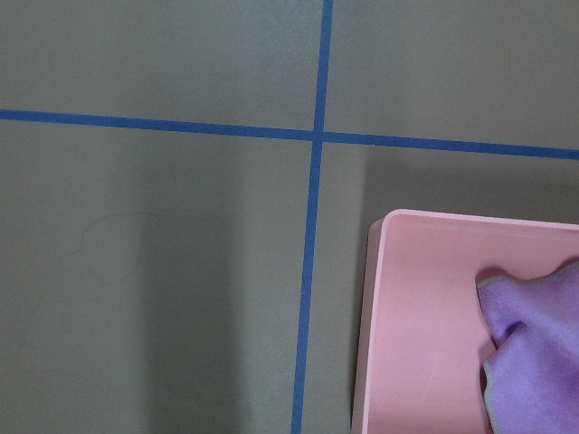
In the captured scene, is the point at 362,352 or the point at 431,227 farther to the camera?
the point at 431,227

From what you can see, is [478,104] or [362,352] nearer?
[362,352]

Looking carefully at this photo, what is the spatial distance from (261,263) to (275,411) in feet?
0.490

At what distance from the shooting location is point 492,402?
400mm

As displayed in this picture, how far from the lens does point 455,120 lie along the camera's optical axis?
418 mm

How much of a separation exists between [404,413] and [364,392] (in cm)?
11.9

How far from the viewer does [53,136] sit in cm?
42.2

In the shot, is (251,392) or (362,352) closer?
(362,352)

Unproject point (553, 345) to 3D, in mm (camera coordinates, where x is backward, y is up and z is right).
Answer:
(-374, -117, 236)

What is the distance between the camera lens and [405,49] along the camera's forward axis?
16.50 inches

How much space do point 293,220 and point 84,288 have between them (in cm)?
22.2

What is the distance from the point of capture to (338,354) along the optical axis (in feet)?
1.374

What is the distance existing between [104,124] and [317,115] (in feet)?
0.703

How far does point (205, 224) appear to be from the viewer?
16.56 inches

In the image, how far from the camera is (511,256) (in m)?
0.415

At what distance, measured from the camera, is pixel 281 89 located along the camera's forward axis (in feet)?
1.379

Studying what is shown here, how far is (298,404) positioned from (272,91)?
1.034 ft

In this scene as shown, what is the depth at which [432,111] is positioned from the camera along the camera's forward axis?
419 mm

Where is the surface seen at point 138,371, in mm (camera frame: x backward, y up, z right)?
(-420, -157, -153)

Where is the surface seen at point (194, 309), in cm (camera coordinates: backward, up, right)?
(-42.0, -9.5, -9.7)

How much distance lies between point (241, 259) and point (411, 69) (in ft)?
0.841
